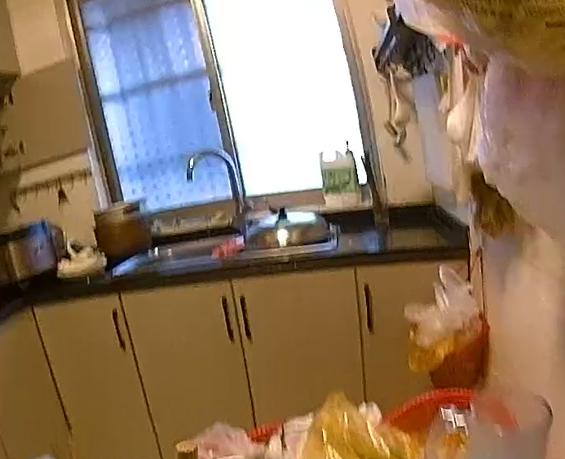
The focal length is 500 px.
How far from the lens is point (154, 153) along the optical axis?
2.158m

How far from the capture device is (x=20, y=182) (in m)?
2.066

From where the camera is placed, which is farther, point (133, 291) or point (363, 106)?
point (363, 106)

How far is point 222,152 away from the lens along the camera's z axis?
1.882 meters

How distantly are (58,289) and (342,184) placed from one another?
112.7 cm

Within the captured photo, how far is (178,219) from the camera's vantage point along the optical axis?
6.999 ft

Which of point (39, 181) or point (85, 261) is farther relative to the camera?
point (39, 181)

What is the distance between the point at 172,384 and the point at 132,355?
16.6 centimetres

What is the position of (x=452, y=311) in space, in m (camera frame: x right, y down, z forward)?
(0.413, 0.174, 1.156)

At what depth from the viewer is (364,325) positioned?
145.0 centimetres

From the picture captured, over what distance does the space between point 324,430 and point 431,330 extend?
0.505 m

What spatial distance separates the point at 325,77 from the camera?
1997 mm

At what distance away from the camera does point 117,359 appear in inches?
61.69

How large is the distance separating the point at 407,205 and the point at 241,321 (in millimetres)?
827

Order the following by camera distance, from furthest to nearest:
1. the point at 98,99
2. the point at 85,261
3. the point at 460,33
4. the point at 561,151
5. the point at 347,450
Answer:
the point at 98,99
the point at 85,261
the point at 347,450
the point at 561,151
the point at 460,33

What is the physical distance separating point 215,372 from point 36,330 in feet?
2.158

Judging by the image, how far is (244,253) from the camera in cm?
155.7

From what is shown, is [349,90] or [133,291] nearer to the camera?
[133,291]

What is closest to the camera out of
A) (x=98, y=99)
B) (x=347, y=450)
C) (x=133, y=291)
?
(x=347, y=450)

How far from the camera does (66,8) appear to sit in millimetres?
1964

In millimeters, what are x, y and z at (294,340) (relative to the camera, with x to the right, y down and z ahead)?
(39, 331, 1485)

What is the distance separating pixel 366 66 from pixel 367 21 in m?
0.191

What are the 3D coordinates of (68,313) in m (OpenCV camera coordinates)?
(-0.714, 0.265, 1.556)
